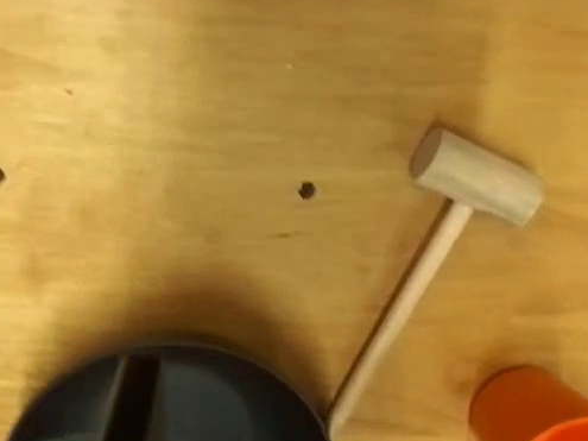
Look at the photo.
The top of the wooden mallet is 0.025m above the table.
